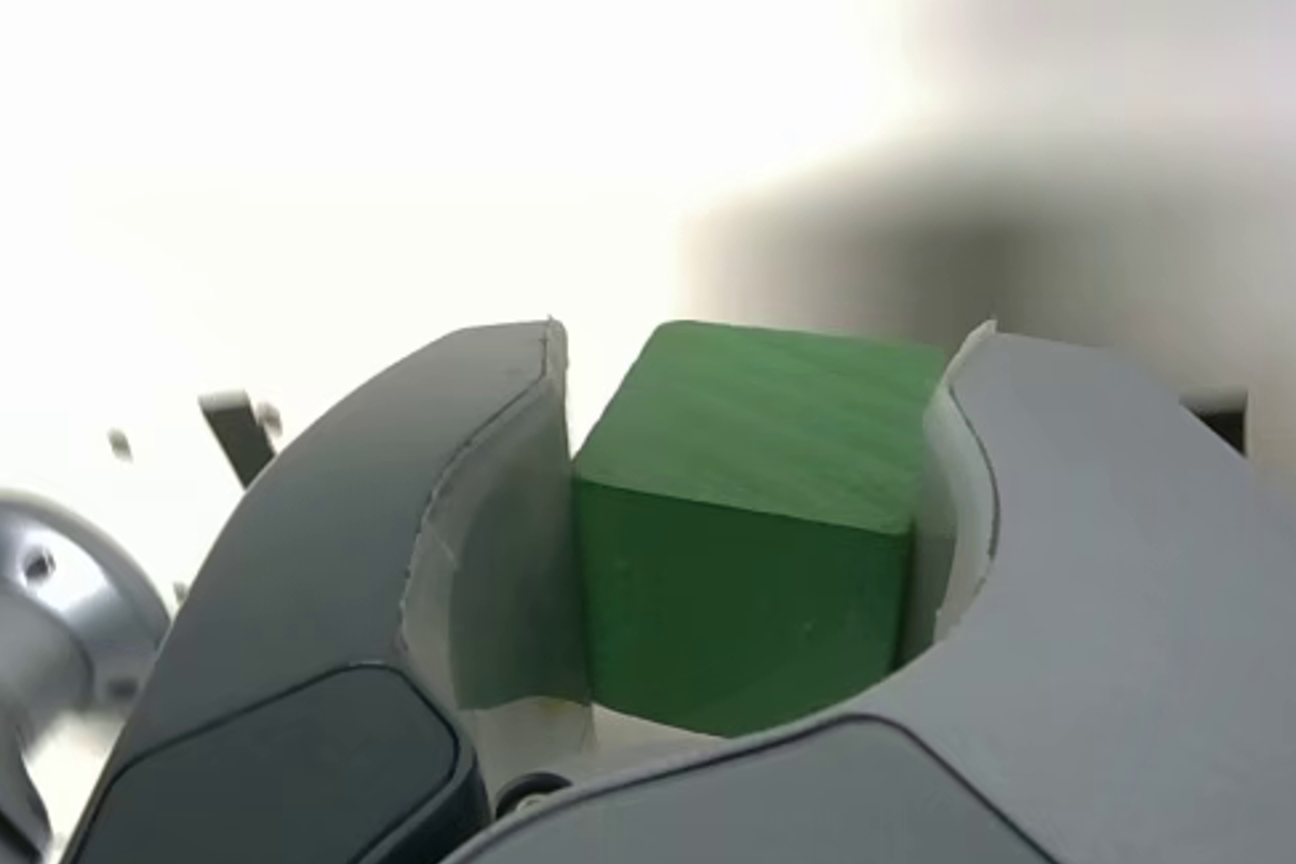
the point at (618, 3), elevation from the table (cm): 0.0
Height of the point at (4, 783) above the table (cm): 7.4
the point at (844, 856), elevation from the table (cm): 20.3
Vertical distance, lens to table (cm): 24.0
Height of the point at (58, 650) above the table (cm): 3.0
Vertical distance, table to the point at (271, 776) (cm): 20.2
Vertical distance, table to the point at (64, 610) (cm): 2.0
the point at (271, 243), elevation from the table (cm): 0.0
